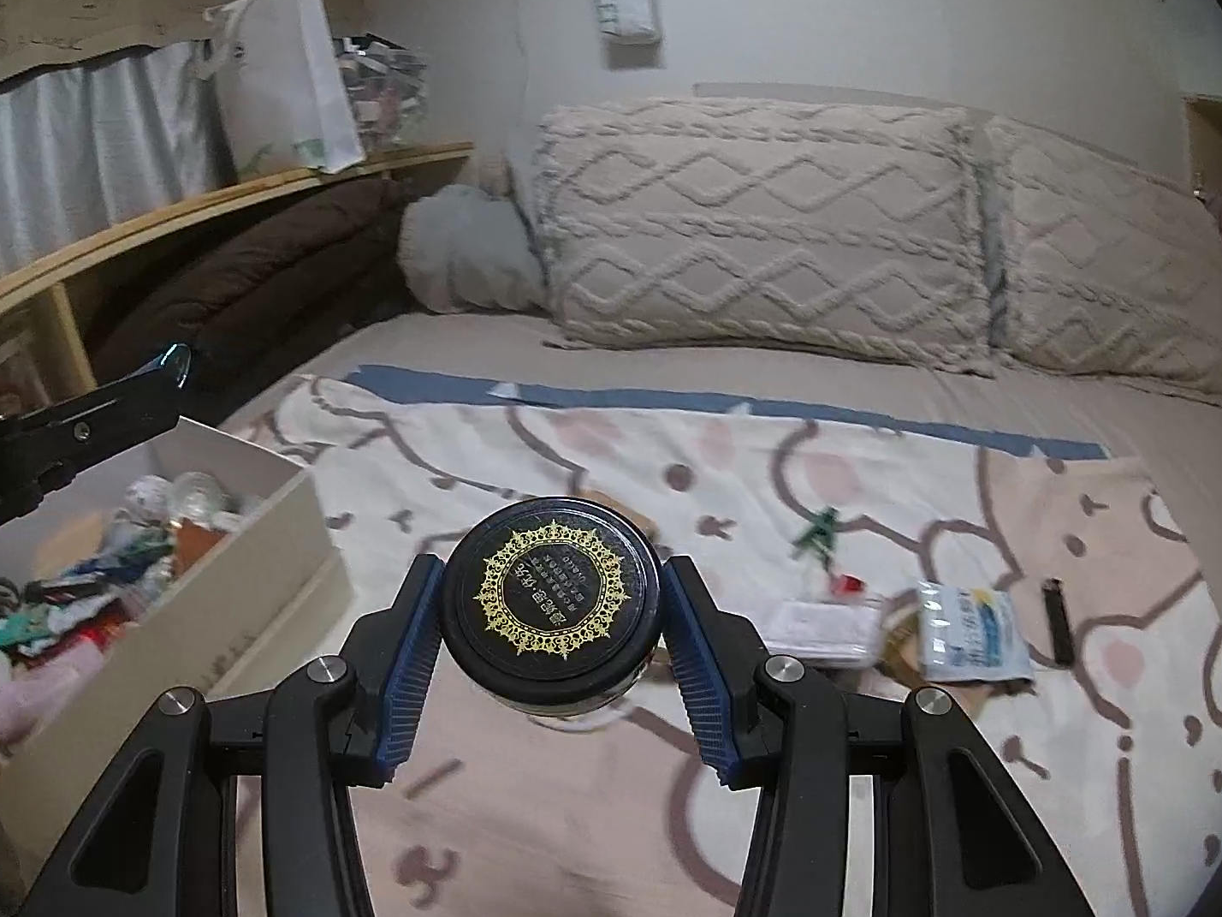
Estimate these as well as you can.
How far off is the black gold-crested jar near (551, 598) from the white storage box near (243, 598)? Answer in centimetres. Answer in JSON. Answer: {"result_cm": 23.9}
Identify whichever of the black gold-crested jar and the white storage box lies farther from the camera. Answer in JSON. Answer: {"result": "white storage box"}
how wide would u say the black gold-crested jar is
Answer in centimetres. Answer in JSON. Answer: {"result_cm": 4.6}
